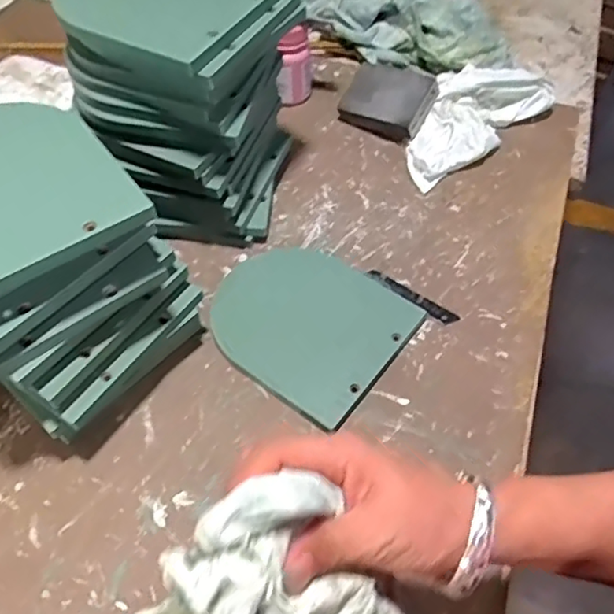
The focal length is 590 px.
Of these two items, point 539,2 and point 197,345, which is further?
point 539,2

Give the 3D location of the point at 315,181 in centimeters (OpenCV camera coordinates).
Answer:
(0.9, -14.4, 68.1)

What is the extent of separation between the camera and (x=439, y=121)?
708 mm

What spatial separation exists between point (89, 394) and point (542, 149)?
1.917 ft

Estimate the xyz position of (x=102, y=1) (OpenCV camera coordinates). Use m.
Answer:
(-0.171, -0.255, 0.494)

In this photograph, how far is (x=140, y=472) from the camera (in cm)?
47.6

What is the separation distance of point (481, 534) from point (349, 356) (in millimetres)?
248

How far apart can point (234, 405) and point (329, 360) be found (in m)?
0.091

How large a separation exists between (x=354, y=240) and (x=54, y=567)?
1.301ft

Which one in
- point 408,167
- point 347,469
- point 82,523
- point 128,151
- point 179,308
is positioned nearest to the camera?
point 347,469

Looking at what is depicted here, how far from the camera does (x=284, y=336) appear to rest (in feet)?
1.765

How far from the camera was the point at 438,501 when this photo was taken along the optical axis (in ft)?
0.971

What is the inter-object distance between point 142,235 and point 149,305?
65mm

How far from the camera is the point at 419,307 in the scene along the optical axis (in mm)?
558

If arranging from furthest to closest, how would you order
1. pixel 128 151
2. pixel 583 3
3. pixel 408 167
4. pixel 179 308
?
pixel 583 3
pixel 408 167
pixel 128 151
pixel 179 308

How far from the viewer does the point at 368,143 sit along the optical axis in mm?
723

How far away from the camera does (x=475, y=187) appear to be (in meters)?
0.665

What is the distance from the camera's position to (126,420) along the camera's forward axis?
1.644ft

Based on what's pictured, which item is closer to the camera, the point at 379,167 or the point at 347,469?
the point at 347,469

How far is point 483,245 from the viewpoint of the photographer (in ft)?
2.005

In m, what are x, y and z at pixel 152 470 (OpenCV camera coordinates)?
(-0.124, 0.131, 0.476)

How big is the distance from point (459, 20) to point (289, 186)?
347 mm
